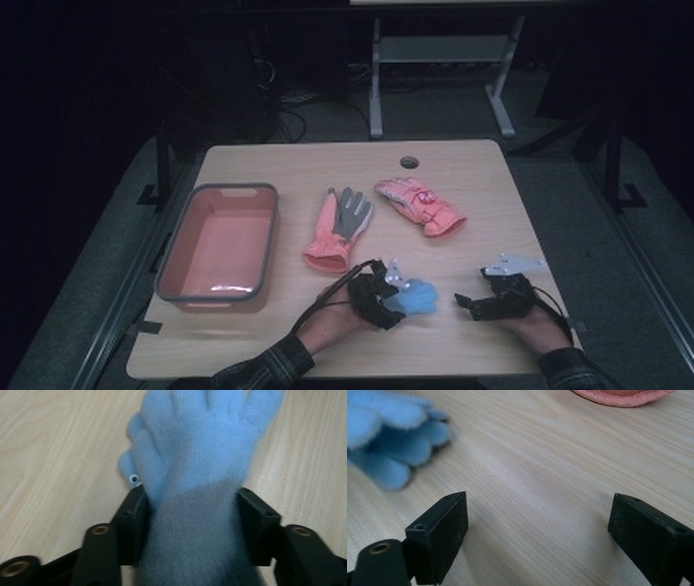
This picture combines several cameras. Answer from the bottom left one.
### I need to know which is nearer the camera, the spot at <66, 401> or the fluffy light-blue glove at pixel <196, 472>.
fluffy light-blue glove at pixel <196, 472>

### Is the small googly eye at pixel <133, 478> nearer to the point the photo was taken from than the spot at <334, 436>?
Yes

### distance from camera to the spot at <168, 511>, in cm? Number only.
8.0

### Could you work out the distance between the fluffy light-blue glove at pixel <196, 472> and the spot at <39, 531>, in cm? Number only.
10.2

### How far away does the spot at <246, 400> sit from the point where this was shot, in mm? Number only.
105

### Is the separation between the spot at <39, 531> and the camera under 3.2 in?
No

